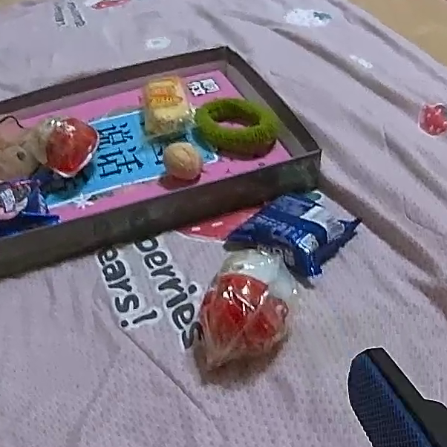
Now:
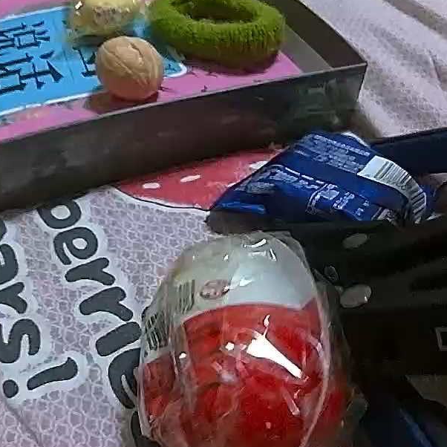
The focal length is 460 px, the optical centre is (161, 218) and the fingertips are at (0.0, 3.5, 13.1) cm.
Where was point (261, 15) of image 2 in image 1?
[263, 120]
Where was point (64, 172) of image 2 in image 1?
[148, 222]
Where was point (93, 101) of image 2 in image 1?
[162, 181]
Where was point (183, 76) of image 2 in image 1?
[216, 162]
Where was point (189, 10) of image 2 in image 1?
[220, 116]
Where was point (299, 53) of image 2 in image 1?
[288, 141]
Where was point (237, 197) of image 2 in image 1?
[238, 232]
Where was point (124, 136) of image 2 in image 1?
[181, 202]
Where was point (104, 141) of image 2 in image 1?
[170, 205]
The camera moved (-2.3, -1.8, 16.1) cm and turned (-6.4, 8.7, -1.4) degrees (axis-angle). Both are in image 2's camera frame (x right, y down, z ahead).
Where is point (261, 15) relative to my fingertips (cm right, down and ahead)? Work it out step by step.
Match in image 1: (263, 120)
Lens distortion: too large to triangulate
Depth by eye ≈ 23.6 cm
Right of the camera ≈ 5.6 cm
Down from the camera ≈ -11.4 cm
Offset = (right, down, depth) − fingertips = (5.6, -11.4, 23.6) − (0.0, 3.5, 13.1) = (5.6, -14.9, 10.5) cm
Between the fingers? no
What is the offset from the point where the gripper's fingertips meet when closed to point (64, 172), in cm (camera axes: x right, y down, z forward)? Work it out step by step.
Match in image 1: (148, 222)
Lens distortion: too large to triangulate
Depth by eye ≈ 18.2 cm
Right of the camera = (x − centre x) × depth / focal length = (64 − 161) × 18.2 / 460 = -3.8 cm
Down from the camera = (y − centre y) × depth / focal length = (172 − 218) × 18.2 / 460 = -1.8 cm
Offset = (right, down, depth) − fingertips = (-3.8, -1.8, 18.2) − (0.0, 3.5, 13.1) = (-3.8, -5.3, 5.1) cm
Between the fingers? no
